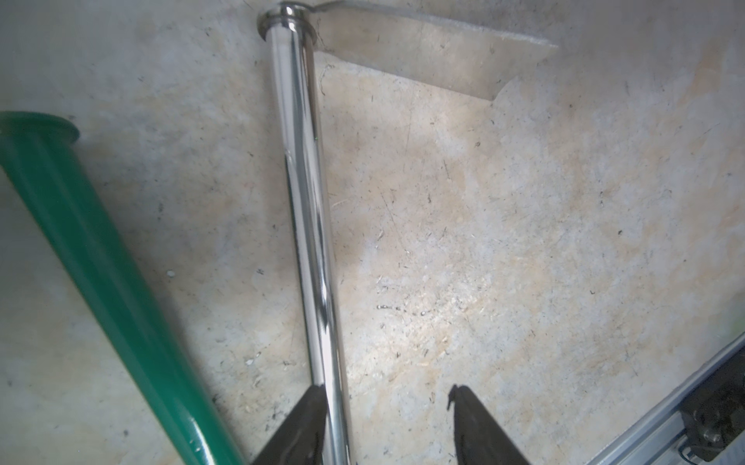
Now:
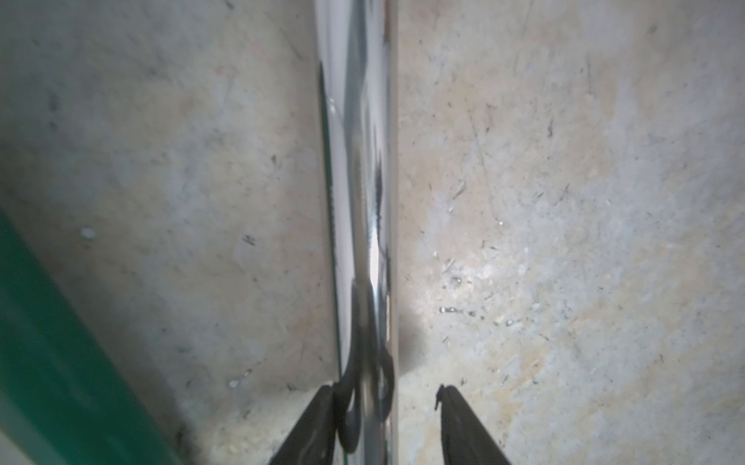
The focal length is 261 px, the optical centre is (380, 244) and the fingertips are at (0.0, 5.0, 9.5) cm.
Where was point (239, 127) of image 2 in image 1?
[255, 211]
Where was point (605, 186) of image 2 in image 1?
[468, 227]
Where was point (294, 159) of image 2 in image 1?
[285, 226]
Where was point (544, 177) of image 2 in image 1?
[430, 224]
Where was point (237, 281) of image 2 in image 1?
[253, 296]
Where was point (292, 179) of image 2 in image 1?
[284, 236]
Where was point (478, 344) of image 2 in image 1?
[404, 328]
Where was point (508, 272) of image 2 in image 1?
[417, 281]
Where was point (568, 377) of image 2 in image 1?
[470, 349]
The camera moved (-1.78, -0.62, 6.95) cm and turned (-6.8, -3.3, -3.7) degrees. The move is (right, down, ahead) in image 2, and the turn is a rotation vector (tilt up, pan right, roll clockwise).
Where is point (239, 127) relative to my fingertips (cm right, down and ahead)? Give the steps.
Same point in image 1: (255, 211)
Lens distortion: small
With the camera's turn undone = (255, 211) rotated by (6.8, 3.3, 3.7) degrees = (274, 173)
Shift in y = 173 - 127 = 46 px
Pixels from centre = 173 - 244 = -71 px
Depth = (focal length · move down - pixels from centre · move ahead) / shift = (261 · (-0.62) - (-71) · 6.95) / 46 = (-161.82 - (-493.45)) / 46 = 331.63 / 46 = 7.2 cm
Right of the camera ≈ -3.9 cm
Down from the camera ≈ -3.0 cm
From the fingertips = (right, down, depth) - fingertips = (-3.9, -3.0, 7.2) - (0.0, 5.0, 9.5) = (-3.9, -8.0, -2.3) cm
If I closed now, would that point be between the fingertips? no
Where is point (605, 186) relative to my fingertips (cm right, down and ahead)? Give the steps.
Same point in image 1: (468, 227)
Lens distortion: small
With the camera's turn undone = (468, 227) rotated by (6.8, 3.3, 3.7) degrees = (488, 201)
Shift in x = 488 - 605 = -117 px
Pixels from centre = 488 - 380 = 108 px
Depth = (focal length · move right - pixels from centre · move ahead) / shift = (261 · (-1.78) - 108 · 6.95) / (-117) = (-464.58 - 750.6) / (-117) = -1215.18 / (-117) = 10.4 cm
Right of the camera = (x - centre x) · depth / focal length = (605 - 380) · 10.4 / 261 = 9.0 cm
Down from the camera = (y - centre y) · depth / focal length = (186 - 244) · 10.4 / 261 = -2.3 cm
From the fingertips = (right, down, depth) - fingertips = (9.0, -2.3, 10.4) - (0.0, 5.0, 9.5) = (9.0, -7.3, 0.9) cm
If I closed now, would that point be between the fingertips? no
